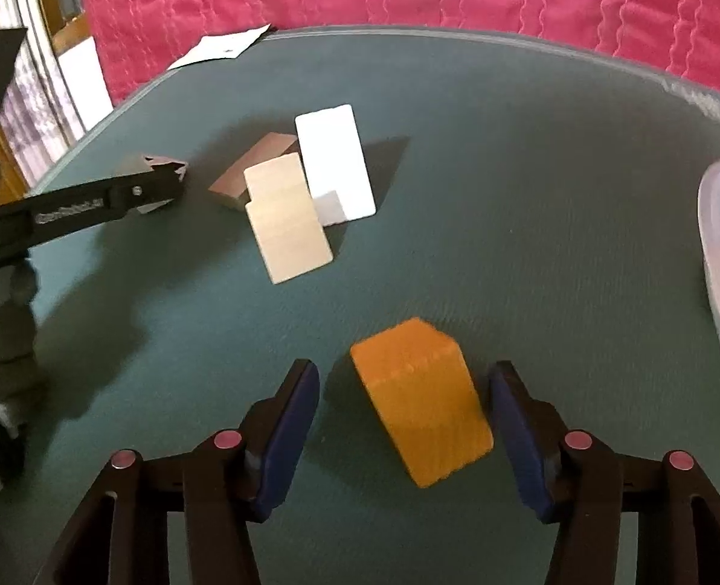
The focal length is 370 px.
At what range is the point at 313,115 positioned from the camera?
165 mm

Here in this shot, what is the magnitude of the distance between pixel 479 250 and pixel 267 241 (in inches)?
3.61

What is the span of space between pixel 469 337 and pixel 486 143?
0.133m

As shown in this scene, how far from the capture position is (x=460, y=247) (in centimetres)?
15.8

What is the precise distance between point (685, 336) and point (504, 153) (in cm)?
14.3

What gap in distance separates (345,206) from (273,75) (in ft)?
0.801

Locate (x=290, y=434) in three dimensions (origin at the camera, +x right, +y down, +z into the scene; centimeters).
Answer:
(-1.8, 3.6, 8.8)

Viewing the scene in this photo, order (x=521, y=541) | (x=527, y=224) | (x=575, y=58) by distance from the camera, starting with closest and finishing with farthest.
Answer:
(x=521, y=541)
(x=527, y=224)
(x=575, y=58)

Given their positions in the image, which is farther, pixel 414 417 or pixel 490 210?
pixel 490 210

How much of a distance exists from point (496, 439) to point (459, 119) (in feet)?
0.660

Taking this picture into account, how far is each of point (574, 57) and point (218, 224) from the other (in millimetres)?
381

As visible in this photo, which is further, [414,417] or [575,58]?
[575,58]

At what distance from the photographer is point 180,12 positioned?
44.9 cm

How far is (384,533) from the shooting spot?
9.7 cm

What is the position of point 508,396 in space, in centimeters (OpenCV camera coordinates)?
(3.9, 2.9, 9.2)

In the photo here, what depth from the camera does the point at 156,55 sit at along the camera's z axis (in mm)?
532

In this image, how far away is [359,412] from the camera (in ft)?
0.401

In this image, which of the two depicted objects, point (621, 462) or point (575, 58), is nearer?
point (621, 462)

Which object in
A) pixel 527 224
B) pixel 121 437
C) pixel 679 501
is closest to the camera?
pixel 679 501

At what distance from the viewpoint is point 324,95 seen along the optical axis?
272 mm

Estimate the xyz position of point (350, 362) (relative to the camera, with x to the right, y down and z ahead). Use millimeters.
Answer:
(-4, 25, 134)

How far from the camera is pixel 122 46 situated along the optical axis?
532 mm

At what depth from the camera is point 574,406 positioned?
10.9 cm
